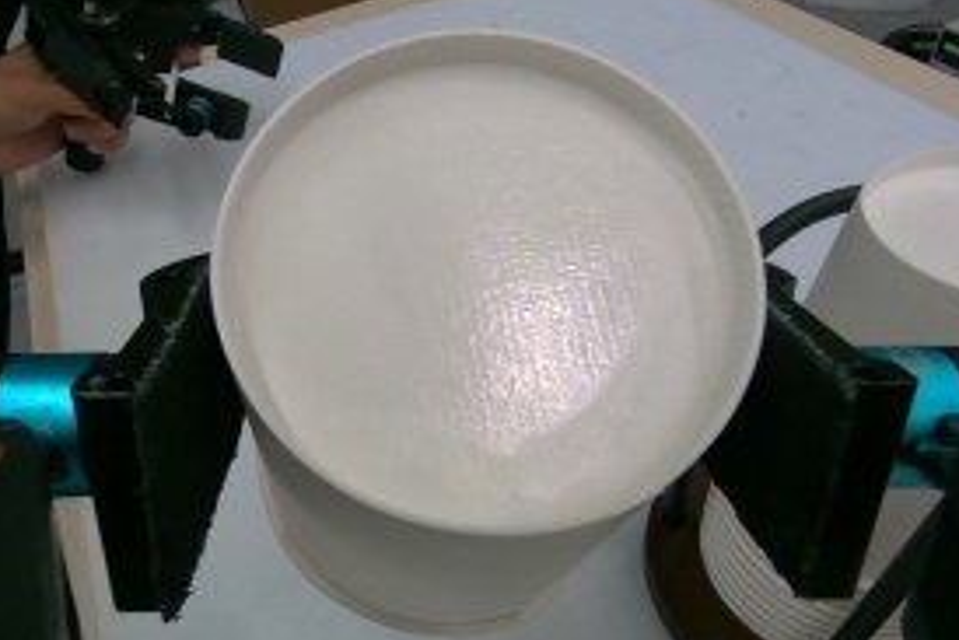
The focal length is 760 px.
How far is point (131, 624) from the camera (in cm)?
27.2
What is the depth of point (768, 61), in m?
0.497
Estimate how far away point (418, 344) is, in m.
0.090
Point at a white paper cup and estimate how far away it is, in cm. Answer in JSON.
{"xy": [488, 285], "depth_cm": 9.3}
